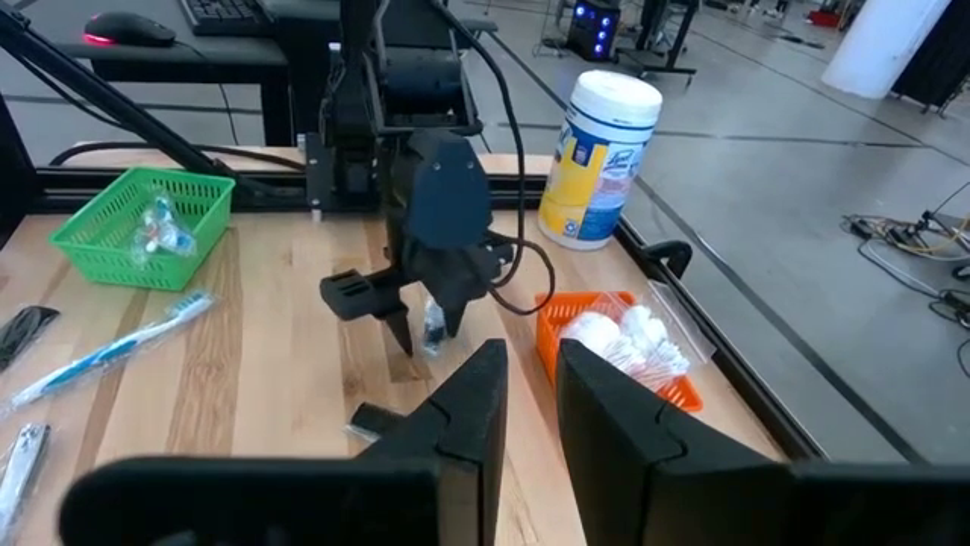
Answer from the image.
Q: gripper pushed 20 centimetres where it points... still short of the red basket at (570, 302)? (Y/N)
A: Y.
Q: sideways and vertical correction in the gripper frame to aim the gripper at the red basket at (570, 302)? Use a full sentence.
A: To center the red basket at (570, 302) on the tool axis, the gripper moves 7.9 centimetres to the right and 15.4 centimetres down.
